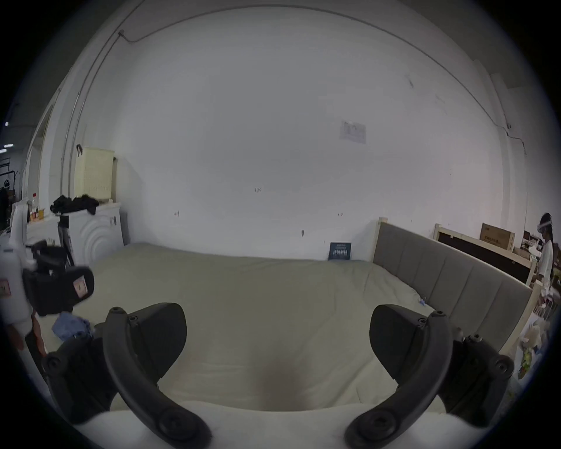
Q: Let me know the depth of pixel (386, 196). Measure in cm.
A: 113.4 cm
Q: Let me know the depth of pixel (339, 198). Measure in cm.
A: 113.3 cm
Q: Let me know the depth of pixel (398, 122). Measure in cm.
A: 100.6 cm
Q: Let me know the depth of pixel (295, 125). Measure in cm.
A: 102.3 cm
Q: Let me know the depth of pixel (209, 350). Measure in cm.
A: 37.0 cm
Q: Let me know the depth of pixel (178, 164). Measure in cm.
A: 105.1 cm
